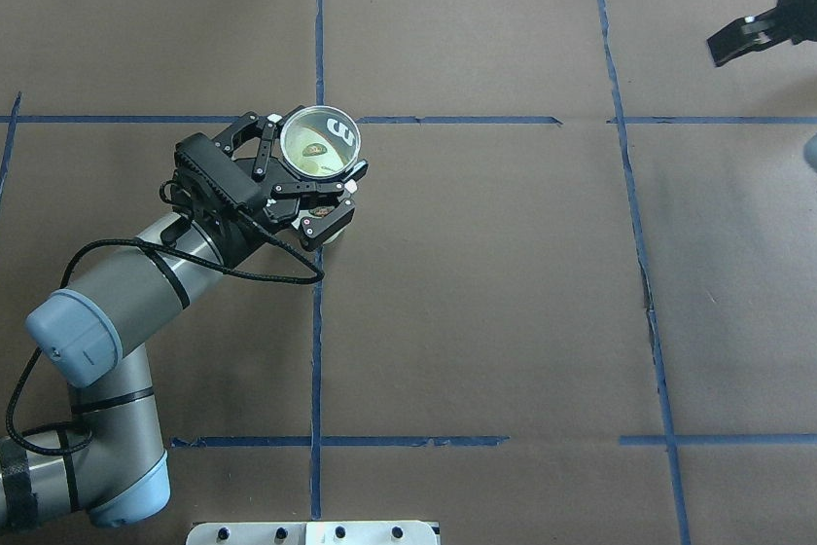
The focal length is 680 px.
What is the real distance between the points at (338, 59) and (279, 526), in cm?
58.1
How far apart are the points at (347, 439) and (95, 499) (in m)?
0.276
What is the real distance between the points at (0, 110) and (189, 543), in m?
0.587
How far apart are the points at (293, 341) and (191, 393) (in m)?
0.129
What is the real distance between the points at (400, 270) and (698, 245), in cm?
37.1
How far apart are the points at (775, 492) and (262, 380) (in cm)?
57.7
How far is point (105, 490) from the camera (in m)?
0.597
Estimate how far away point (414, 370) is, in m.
0.785
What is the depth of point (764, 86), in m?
0.925
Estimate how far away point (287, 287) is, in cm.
81.7
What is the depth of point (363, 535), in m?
0.709
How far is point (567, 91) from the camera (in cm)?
91.4
